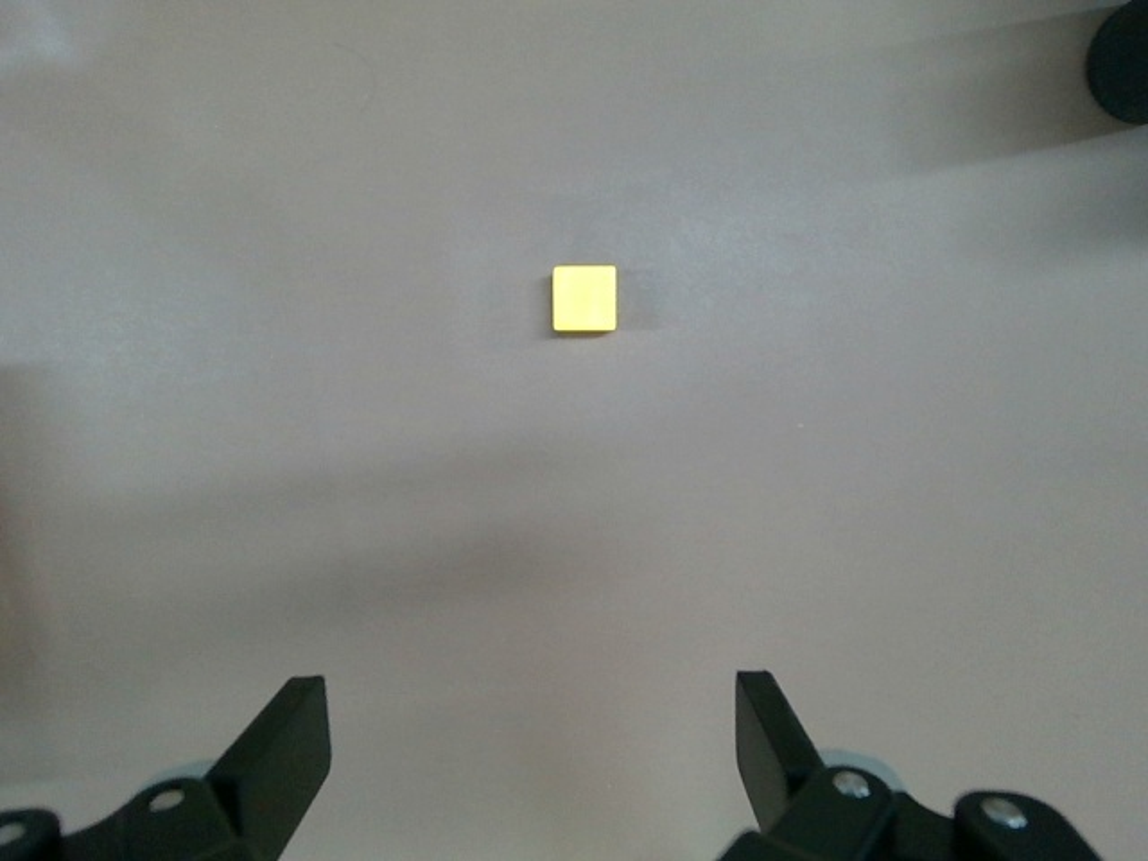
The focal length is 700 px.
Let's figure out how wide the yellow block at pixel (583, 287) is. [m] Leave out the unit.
0.050

